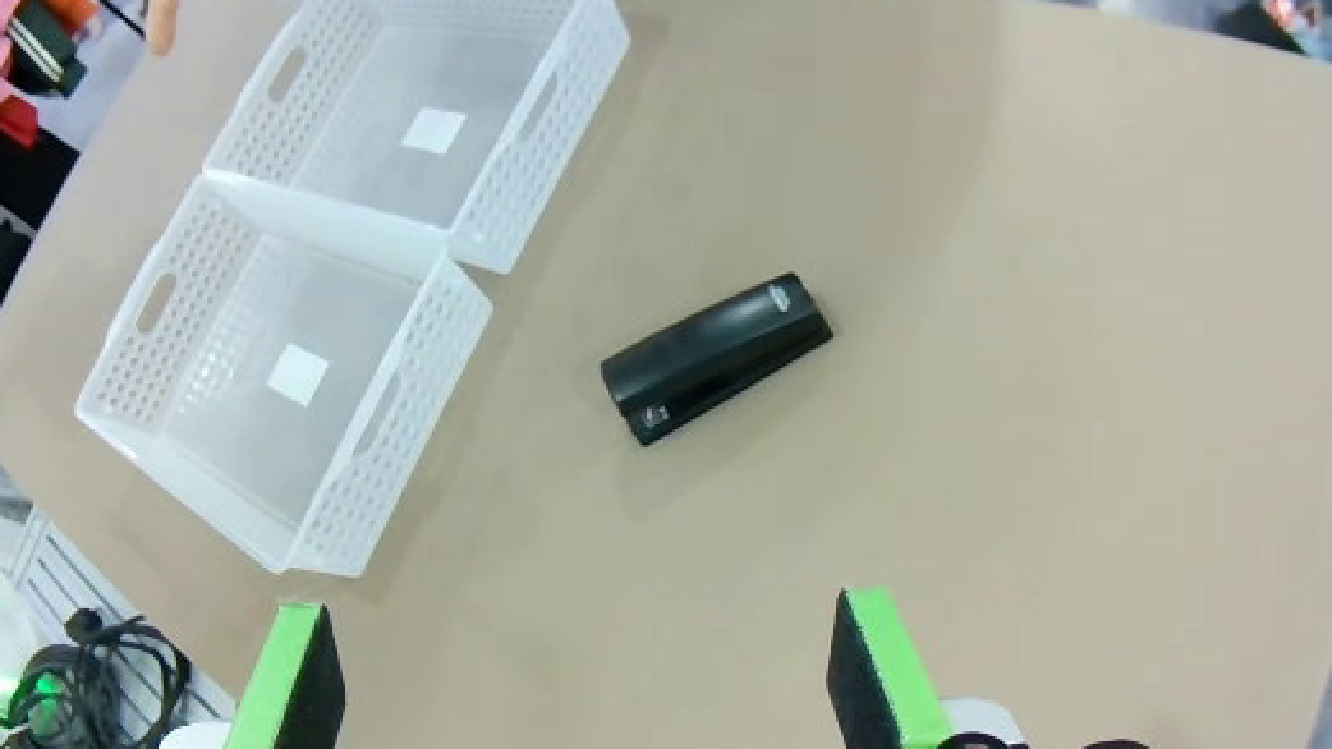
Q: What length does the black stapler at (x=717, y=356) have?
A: 113 mm
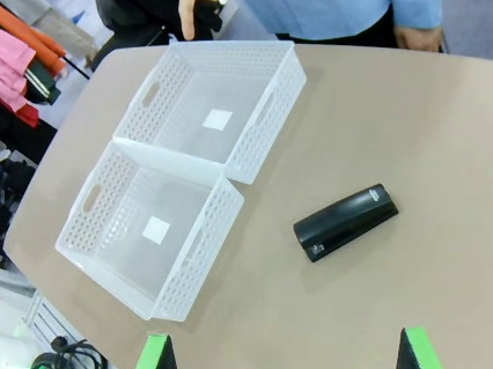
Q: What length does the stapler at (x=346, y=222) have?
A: 110 mm
